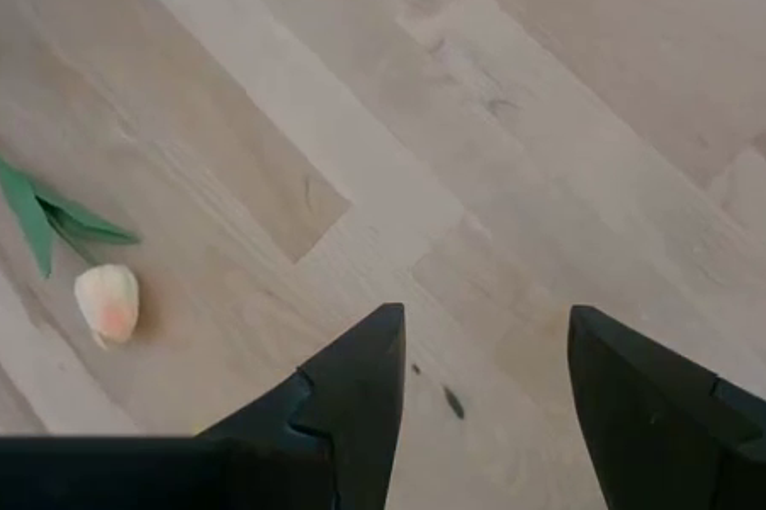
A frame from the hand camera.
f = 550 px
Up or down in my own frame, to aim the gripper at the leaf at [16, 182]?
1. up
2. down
2
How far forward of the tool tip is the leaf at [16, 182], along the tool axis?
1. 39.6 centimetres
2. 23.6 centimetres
2
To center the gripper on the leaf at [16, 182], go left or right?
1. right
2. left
2
